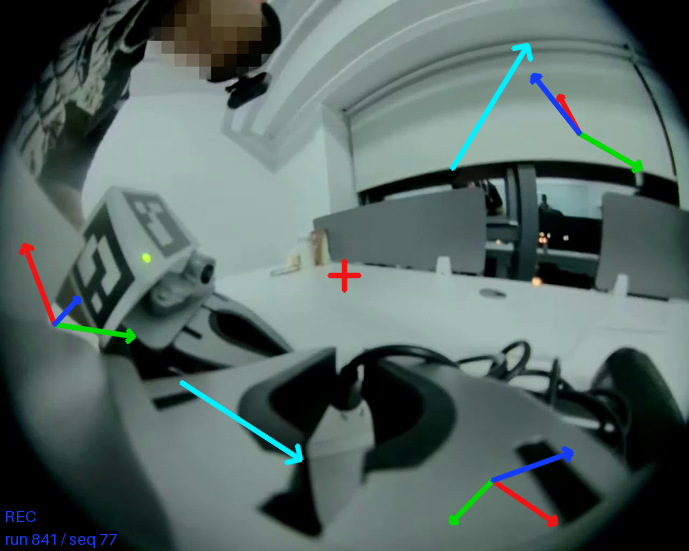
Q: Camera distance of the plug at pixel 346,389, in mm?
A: about 107 millimetres
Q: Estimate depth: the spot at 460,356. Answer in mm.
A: about 168 millimetres
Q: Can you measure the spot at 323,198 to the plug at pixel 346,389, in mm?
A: about 977 millimetres
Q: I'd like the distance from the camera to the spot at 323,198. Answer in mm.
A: about 914 millimetres
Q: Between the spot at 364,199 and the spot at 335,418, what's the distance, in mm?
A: about 1089 millimetres
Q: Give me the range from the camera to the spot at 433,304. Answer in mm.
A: about 312 millimetres
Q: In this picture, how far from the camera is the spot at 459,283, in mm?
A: about 392 millimetres
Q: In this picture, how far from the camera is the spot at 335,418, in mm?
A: about 109 millimetres
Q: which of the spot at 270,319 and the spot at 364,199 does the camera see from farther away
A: the spot at 364,199
